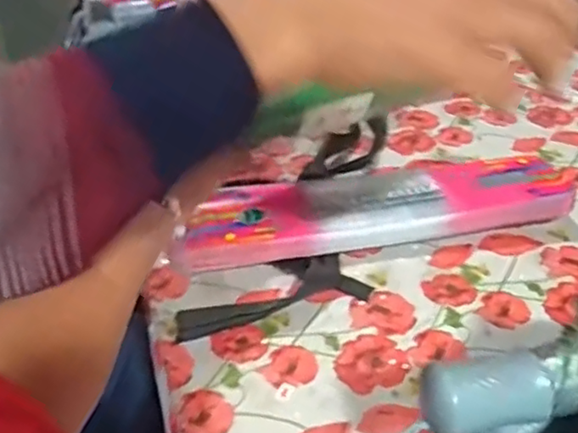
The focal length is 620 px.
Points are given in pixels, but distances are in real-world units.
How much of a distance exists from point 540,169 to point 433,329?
0.213 meters

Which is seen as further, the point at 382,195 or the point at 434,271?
the point at 382,195

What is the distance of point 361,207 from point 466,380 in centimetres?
27.4

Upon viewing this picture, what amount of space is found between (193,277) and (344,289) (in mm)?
123

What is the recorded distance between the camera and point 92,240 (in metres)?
0.281

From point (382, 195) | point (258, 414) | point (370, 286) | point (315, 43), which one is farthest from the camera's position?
point (382, 195)

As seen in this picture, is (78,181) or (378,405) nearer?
(78,181)

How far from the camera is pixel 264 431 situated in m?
0.406

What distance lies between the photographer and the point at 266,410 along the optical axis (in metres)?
0.419

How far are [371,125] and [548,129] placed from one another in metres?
0.194

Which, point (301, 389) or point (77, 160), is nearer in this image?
point (77, 160)

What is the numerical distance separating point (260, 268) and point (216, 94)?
23.7 cm

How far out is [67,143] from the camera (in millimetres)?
251

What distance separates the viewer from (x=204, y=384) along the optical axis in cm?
43.4

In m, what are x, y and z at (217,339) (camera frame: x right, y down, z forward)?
(-0.053, 0.092, 0.467)

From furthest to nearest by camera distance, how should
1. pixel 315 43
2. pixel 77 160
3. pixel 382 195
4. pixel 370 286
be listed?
1. pixel 382 195
2. pixel 370 286
3. pixel 315 43
4. pixel 77 160

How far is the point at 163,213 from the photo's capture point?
38.7 centimetres

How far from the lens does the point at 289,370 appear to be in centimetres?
44.5

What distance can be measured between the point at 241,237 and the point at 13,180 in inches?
11.54

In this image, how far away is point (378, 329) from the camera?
0.474 m

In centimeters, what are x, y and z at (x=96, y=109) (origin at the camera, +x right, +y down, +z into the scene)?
(-8.0, -4.5, 25.9)

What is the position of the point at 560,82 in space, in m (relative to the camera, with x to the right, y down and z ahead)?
(0.328, -0.162, 0.760)

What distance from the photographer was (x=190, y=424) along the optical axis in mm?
408
